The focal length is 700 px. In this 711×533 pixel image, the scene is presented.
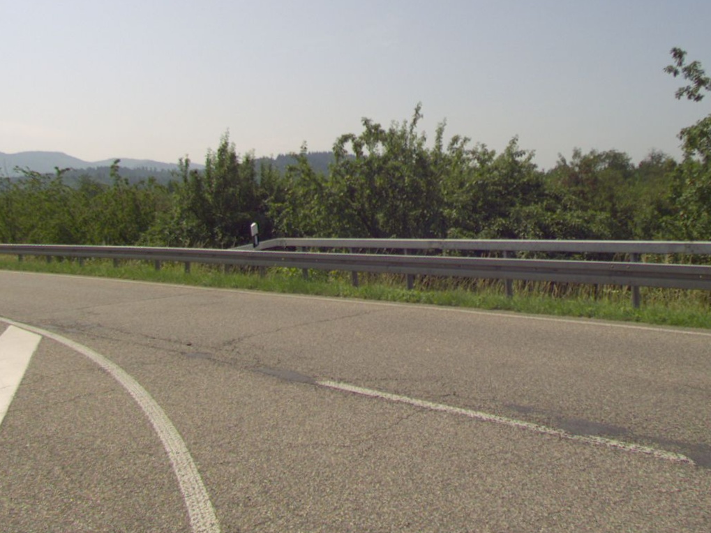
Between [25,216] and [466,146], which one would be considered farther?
[25,216]

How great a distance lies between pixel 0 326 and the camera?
431 inches

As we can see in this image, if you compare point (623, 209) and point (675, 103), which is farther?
point (623, 209)

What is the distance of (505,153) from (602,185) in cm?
1488

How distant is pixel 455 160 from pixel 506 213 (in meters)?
3.49

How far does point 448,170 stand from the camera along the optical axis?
20.1 meters

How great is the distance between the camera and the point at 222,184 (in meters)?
23.5

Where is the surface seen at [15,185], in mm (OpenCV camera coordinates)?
(-18066, -4249, 37781)

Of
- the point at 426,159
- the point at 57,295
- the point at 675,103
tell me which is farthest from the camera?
the point at 426,159

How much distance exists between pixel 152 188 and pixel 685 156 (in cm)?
2372

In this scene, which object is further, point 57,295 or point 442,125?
point 442,125

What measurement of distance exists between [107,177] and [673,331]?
90.2 ft

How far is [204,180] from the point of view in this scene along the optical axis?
76.8 feet

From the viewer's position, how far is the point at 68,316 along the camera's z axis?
12.0m

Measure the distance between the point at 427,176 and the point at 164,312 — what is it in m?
8.26

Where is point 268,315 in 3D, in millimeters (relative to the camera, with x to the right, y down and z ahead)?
(-1338, 724, 10923)

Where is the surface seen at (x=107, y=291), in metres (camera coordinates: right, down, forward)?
(-5.74, 0.54, 16.55)

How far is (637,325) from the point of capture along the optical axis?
27.9 feet

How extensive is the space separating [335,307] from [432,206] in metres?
6.32

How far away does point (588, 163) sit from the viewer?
3189 cm

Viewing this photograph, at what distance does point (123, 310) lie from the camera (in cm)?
1251

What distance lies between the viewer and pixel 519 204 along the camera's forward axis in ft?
63.2

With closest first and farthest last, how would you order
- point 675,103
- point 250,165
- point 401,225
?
1. point 675,103
2. point 401,225
3. point 250,165
